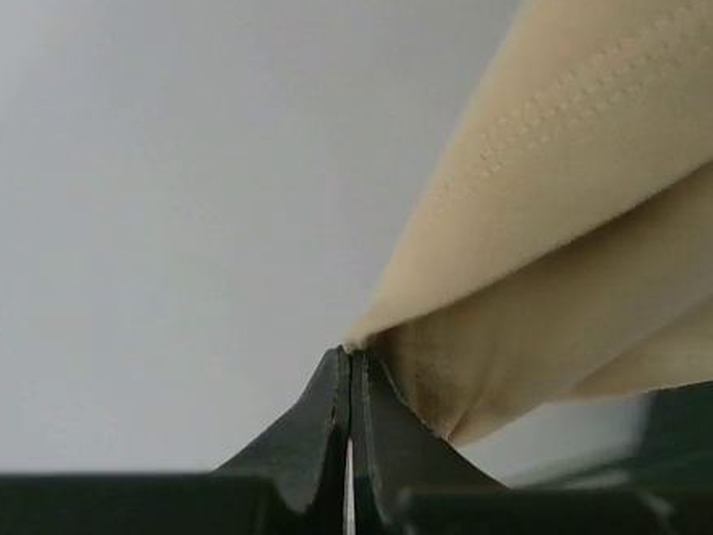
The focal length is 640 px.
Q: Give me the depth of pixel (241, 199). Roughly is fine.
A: 26 cm
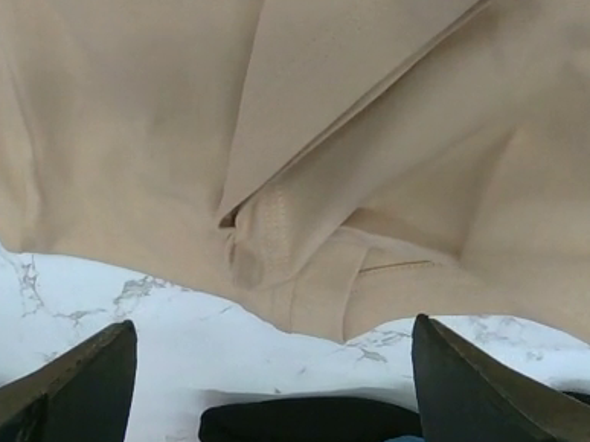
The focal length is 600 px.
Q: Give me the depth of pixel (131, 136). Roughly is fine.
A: 25 cm
